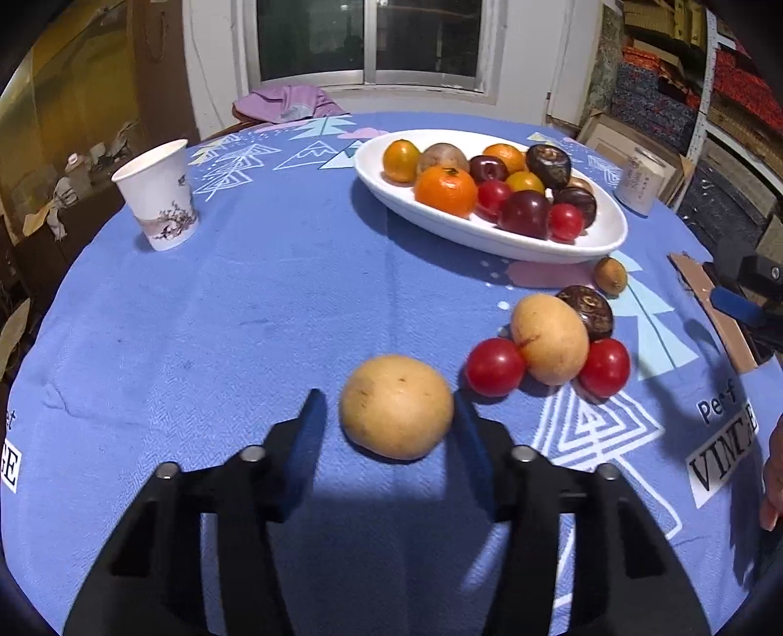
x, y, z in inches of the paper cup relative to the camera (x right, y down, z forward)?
(-7.1, -4.0, 6.8)
